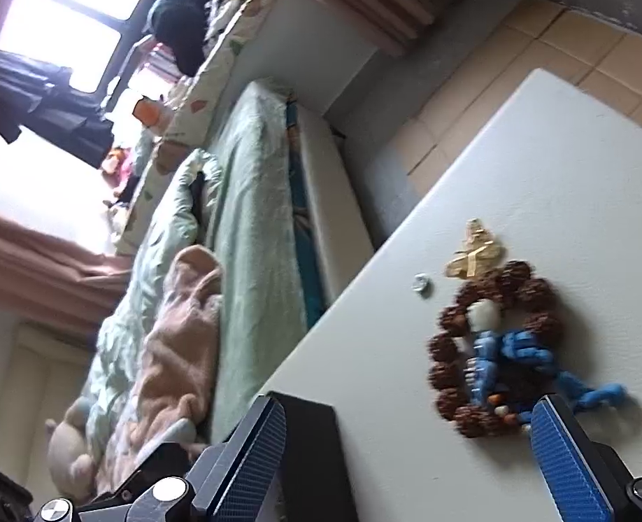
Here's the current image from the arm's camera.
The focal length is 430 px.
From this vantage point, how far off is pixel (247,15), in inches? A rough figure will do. 58 in
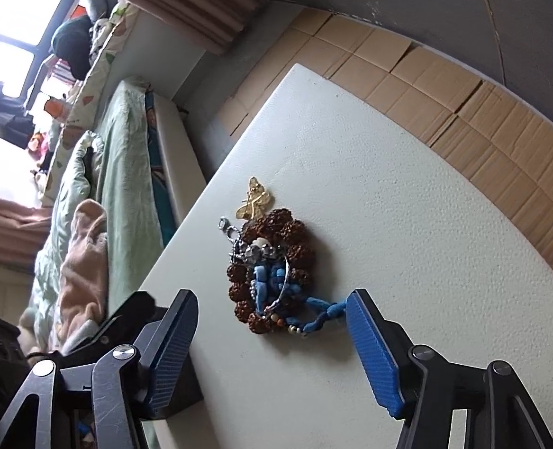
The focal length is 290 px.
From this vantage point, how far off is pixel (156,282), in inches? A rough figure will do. 15 in
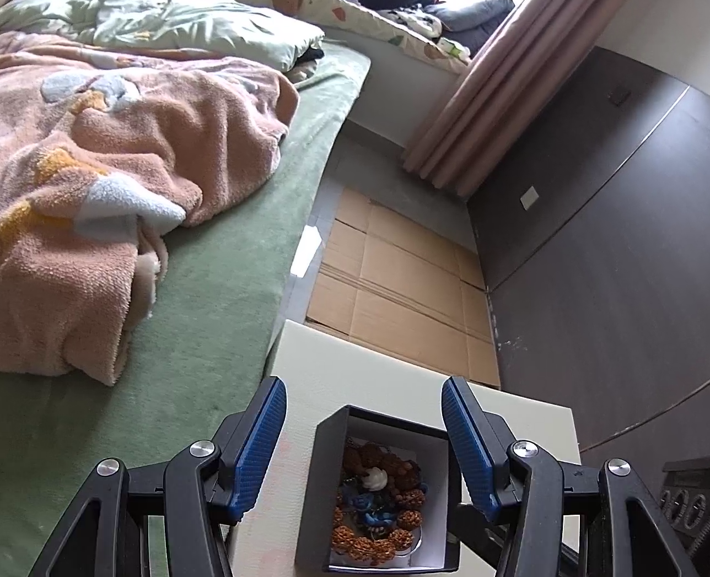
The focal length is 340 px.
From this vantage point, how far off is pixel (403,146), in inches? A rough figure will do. 64 in
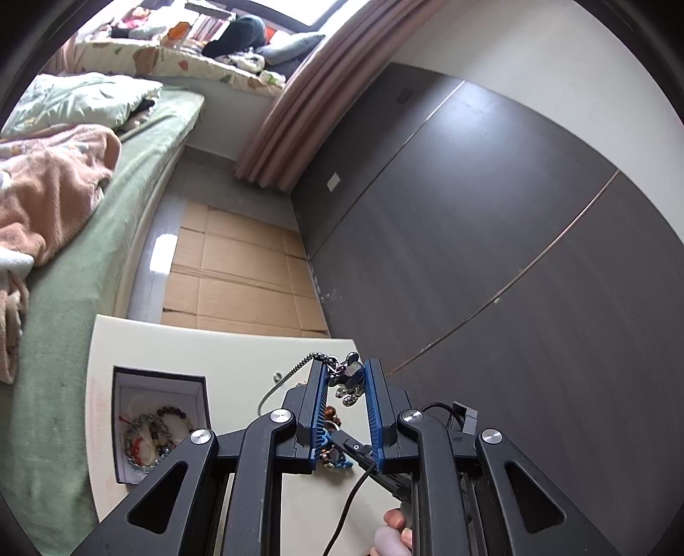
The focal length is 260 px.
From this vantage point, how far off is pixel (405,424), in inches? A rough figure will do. 3 in
